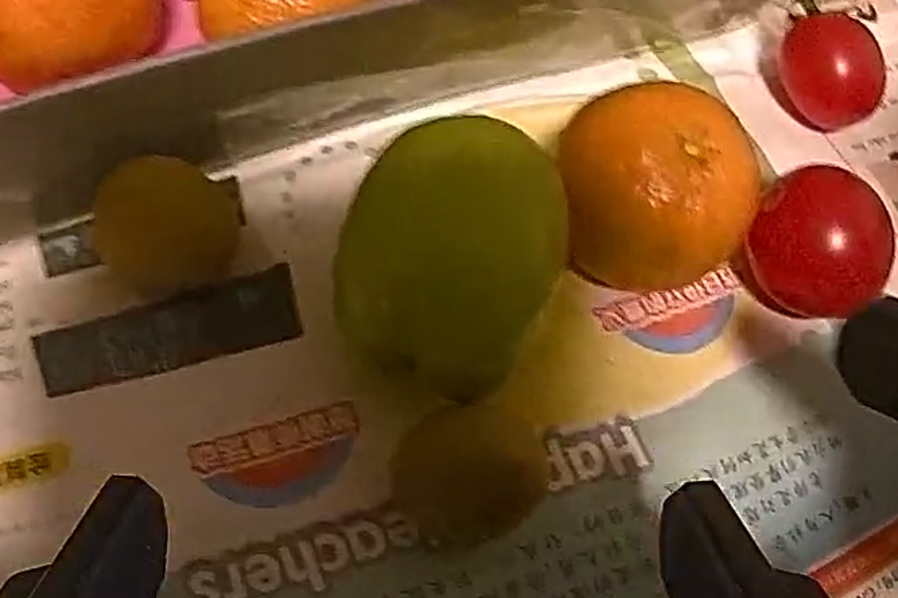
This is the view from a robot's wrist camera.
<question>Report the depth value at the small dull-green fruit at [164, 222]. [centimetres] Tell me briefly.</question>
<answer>Roughly 14.2 centimeters.</answer>
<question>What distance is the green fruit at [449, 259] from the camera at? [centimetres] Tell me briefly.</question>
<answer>Around 12.5 centimeters.</answer>
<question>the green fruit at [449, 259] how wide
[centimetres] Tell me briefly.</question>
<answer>Maybe 3.5 centimeters.</answer>
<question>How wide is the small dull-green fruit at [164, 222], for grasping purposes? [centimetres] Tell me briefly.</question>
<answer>2.7 centimeters</answer>
